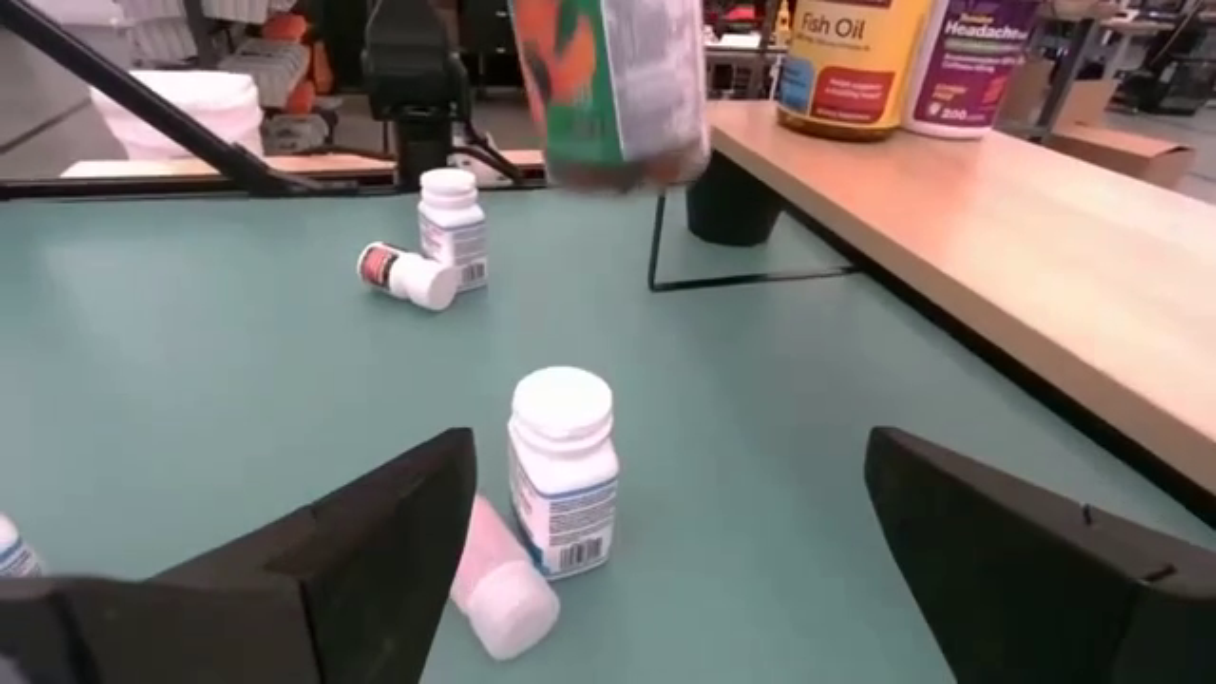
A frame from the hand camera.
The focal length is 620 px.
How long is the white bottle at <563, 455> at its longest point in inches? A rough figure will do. 4
